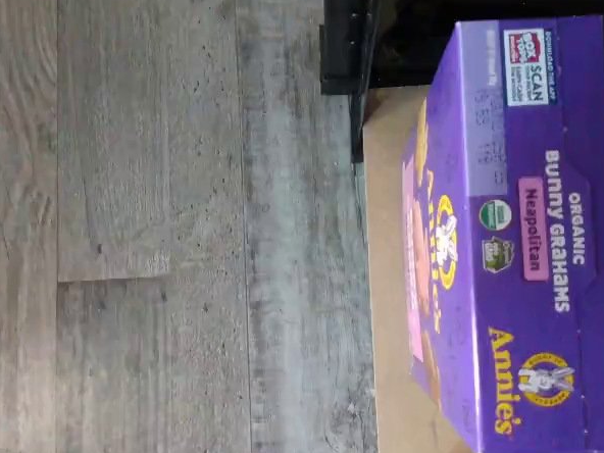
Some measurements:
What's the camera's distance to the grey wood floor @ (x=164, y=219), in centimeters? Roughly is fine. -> Roughly 47 cm
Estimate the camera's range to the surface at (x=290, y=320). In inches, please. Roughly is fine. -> Roughly 18 in
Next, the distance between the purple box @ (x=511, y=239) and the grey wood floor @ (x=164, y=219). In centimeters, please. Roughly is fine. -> Roughly 33 cm
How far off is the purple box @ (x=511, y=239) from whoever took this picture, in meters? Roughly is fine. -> Roughly 0.19 m
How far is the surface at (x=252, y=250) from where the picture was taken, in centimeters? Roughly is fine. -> Roughly 47 cm
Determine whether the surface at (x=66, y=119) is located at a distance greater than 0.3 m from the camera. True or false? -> True
